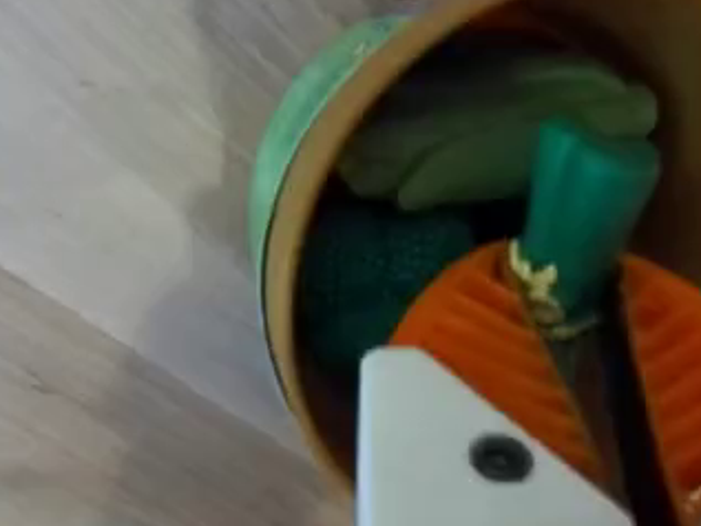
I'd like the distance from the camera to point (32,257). Around 23.1 cm.
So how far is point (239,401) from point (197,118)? It comes to 9.2 cm.
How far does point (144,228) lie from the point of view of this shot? It's roughly 23.8 cm from the lens.
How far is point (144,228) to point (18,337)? Looks like 4.8 cm.
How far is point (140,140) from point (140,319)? The distance is about 5.4 cm.
